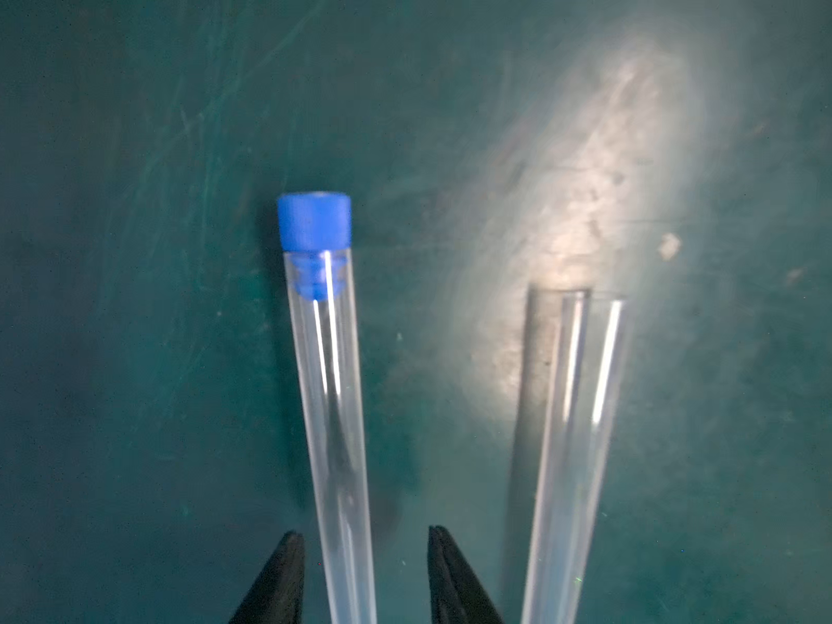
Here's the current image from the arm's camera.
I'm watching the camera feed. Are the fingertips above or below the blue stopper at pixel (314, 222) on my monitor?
below
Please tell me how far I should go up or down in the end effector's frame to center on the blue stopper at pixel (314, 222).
up by 7.5 cm
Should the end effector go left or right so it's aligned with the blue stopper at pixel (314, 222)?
left
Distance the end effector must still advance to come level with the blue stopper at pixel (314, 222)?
about 1.1 cm
